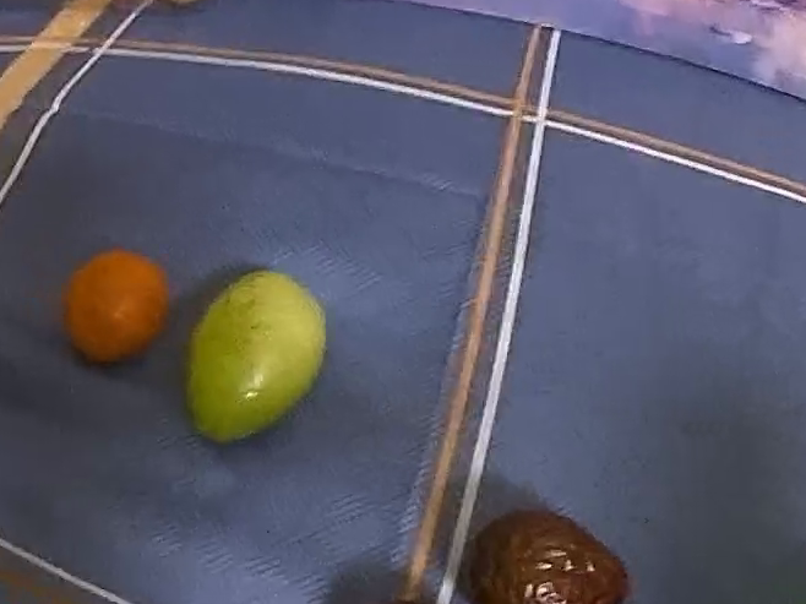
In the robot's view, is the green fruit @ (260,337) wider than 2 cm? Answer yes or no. Yes
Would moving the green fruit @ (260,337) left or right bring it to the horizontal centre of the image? Right
